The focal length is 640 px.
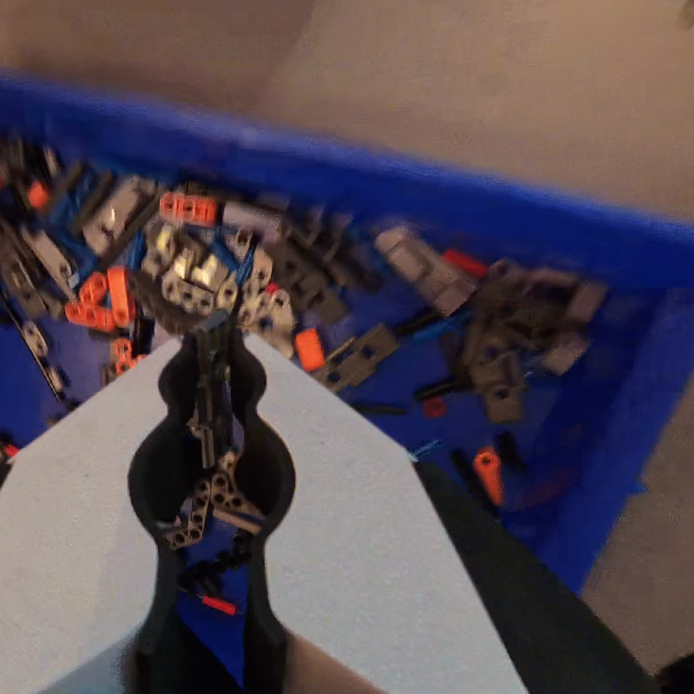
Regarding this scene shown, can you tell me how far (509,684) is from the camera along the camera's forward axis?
0.219 feet

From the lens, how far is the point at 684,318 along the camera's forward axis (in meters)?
0.196

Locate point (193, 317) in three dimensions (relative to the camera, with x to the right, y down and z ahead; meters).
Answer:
(-0.066, -0.011, 0.259)

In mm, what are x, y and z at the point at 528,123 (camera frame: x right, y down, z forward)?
(56, -73, 240)

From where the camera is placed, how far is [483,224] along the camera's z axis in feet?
0.615

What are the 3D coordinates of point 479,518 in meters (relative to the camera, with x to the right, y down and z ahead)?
(0.016, 0.024, 0.089)

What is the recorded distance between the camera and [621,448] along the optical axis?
0.204 m

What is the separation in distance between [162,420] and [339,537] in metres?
0.036

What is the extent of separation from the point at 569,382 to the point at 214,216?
0.143m

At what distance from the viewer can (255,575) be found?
2.91 inches

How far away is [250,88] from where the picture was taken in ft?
0.817

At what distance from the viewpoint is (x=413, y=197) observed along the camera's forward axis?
173 mm

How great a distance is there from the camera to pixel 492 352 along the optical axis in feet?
0.817

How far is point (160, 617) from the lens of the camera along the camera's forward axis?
0.217 feet
